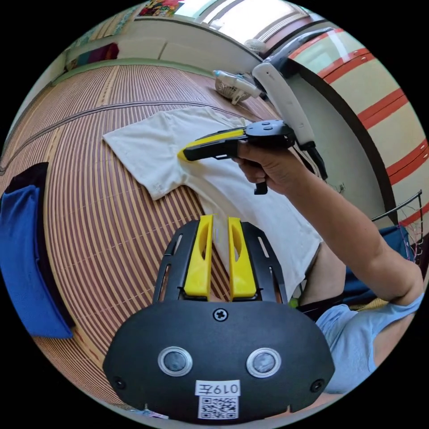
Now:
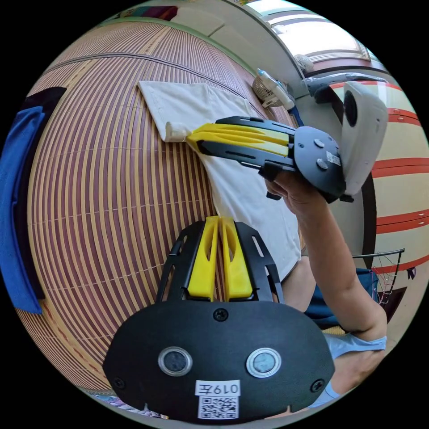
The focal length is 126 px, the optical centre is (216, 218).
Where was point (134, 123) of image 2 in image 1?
[109, 173]
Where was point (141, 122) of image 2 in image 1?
[115, 170]
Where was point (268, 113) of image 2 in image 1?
[240, 108]
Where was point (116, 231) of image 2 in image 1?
[118, 262]
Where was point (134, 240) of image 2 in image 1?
[133, 266]
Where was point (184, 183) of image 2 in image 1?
[164, 208]
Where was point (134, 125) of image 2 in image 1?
[111, 176]
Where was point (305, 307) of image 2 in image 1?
[341, 287]
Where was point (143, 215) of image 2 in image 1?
[136, 245]
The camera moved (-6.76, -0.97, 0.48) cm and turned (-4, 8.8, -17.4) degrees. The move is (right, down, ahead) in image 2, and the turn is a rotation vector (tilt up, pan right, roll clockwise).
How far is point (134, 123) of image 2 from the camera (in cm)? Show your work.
In image 1: (109, 173)
Lens distortion: too large to triangulate
Depth: about 14.6 cm
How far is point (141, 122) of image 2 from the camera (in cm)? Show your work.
In image 1: (115, 170)
Lens distortion: too large to triangulate
Depth: about 15.4 cm
